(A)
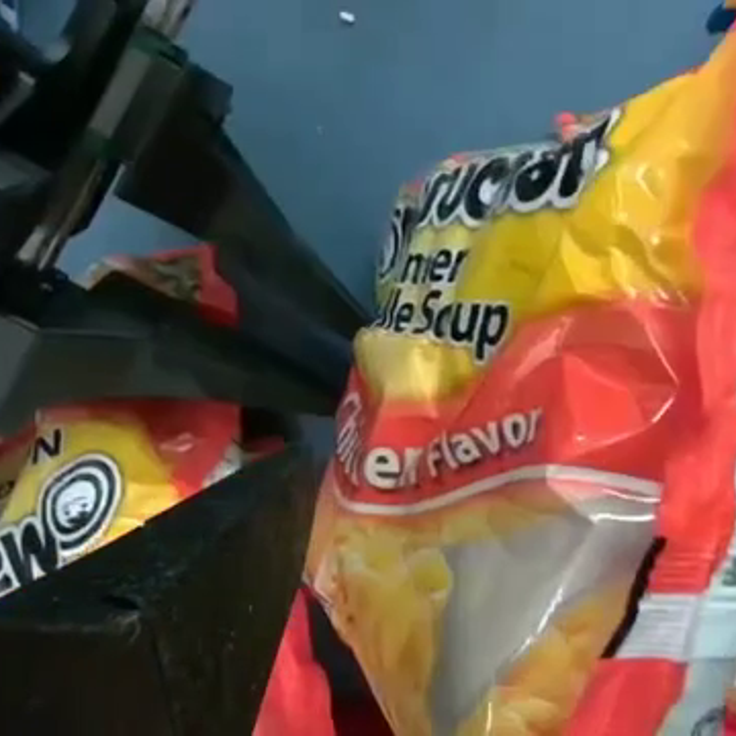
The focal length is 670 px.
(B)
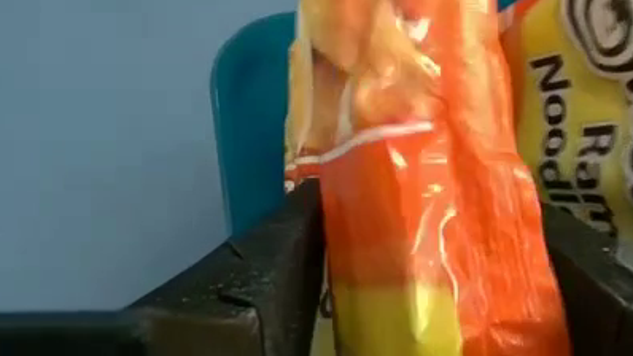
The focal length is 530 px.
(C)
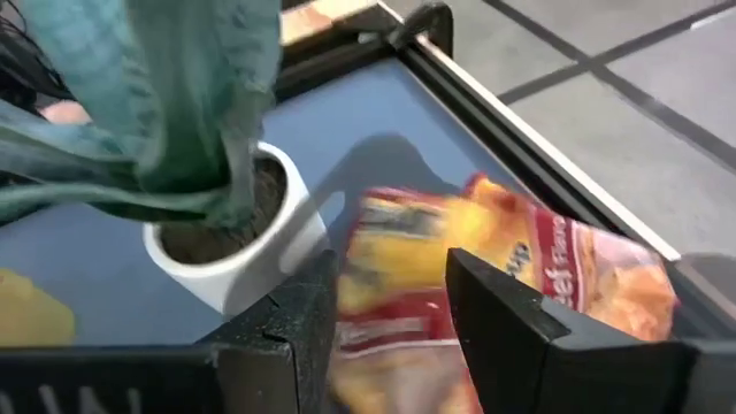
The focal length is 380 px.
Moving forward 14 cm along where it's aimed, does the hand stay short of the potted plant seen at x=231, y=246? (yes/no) no
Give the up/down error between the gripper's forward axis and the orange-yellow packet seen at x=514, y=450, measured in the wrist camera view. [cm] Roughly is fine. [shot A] up 1 cm
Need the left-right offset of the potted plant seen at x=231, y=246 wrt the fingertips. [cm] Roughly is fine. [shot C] left 8 cm
